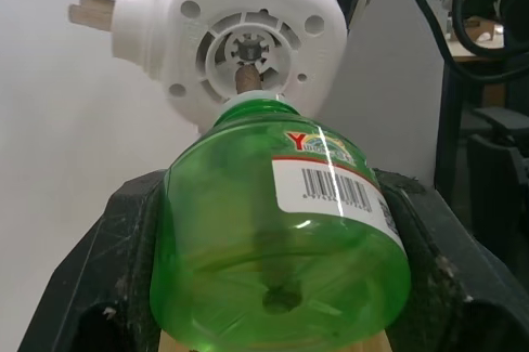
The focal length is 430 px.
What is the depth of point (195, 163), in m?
0.078
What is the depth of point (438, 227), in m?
0.067
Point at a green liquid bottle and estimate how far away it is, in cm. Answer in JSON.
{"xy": [282, 263], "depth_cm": 6.4}
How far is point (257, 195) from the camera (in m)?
0.067
